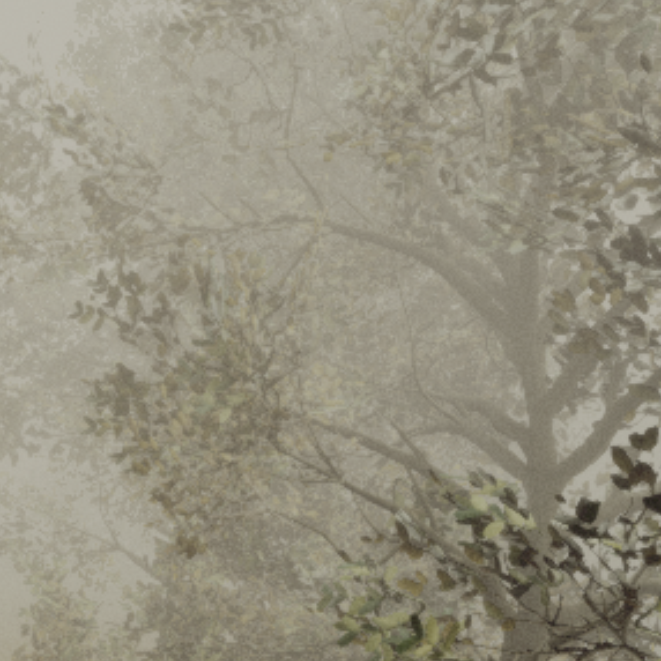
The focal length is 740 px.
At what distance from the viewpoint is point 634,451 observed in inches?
372

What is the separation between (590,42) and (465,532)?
7966 millimetres

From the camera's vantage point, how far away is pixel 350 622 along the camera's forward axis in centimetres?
528

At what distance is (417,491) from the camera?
8.17m

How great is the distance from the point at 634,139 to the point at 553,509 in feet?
16.6

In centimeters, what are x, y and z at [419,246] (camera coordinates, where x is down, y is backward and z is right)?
(-98, -1006, 105)

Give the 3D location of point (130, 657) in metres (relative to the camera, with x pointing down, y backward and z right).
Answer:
(5.63, -11.63, -3.41)

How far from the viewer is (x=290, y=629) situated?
11208 millimetres

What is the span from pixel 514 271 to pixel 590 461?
2.61 m

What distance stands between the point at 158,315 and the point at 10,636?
21.2m

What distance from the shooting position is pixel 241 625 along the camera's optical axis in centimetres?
1076

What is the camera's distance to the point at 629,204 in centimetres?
771

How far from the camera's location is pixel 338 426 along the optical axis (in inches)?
369

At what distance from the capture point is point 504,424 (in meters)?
10.0

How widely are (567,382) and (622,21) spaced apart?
385 centimetres

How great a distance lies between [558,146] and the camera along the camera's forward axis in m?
7.19
